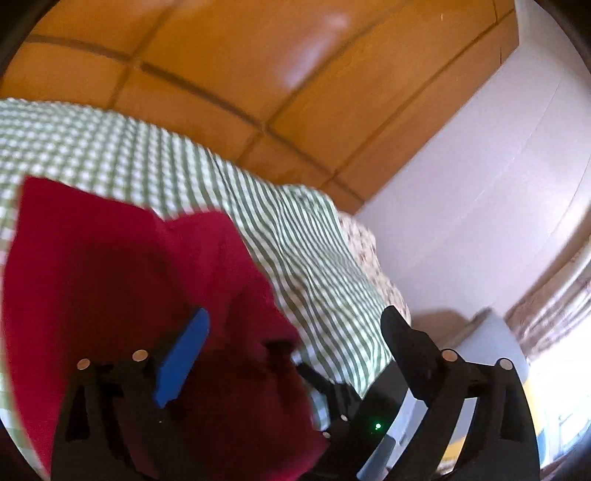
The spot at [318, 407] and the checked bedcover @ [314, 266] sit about 32.9 cm from each other.
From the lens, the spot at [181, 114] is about 40.5 cm away.
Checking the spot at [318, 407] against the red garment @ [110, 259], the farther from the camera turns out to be the spot at [318, 407].
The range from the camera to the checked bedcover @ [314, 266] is 52.1 cm.
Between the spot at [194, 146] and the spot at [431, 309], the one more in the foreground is the spot at [194, 146].
